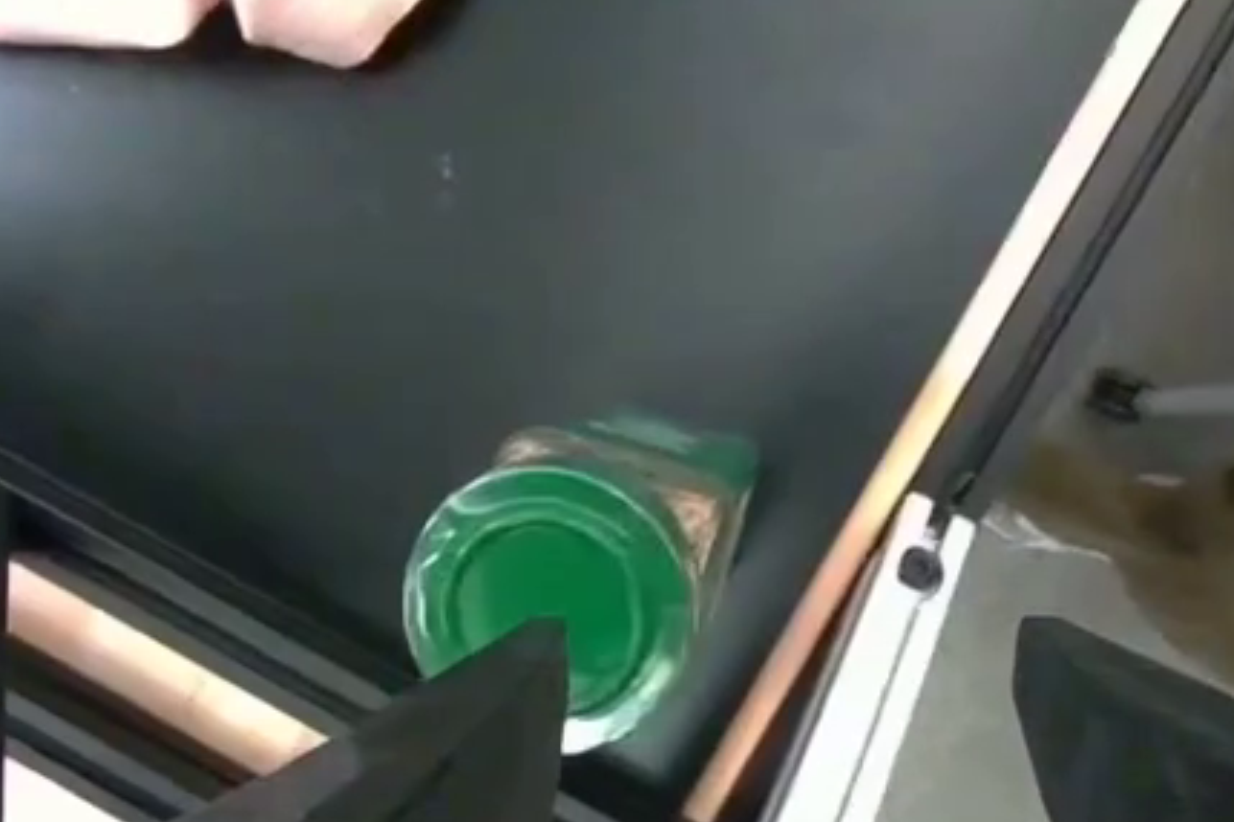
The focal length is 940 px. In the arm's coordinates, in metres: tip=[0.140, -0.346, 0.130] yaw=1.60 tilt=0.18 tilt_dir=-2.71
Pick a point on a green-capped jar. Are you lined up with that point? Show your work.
Green-capped jar: pixel (582, 538)
Going straight down, the gripper lands at: (789, 472)
Offset right in the picture ≈ -0.030 m
Offset up in the picture ≈ 0.007 m, after correcting for the viewing angle (in raw pixels, the point is below the landing spot)
Picture right, in the arm's axes = (cos(yaw), sin(yaw)) = (cos(1.60), sin(1.60)) = (-0.029, 1.000)
Picture up, in the arm's axes = (-sin(yaw), cos(yaw)) = (-1.000, -0.029)
Move = offset right * picture right + offset up * picture up = -0.030 * (-0.029, 1.000) + 0.007 * (-1.000, -0.029) = (-0.006, -0.030) m
Target = tip + move = (0.140, -0.346) + (-0.006, -0.030) = (0.134, -0.376) m
Length of the move = sqrt((-0.006)^2 + (-0.030)^2) = 0.031 m
Lined up (within 0.02 m)? 0.031 >= 0.02, so no
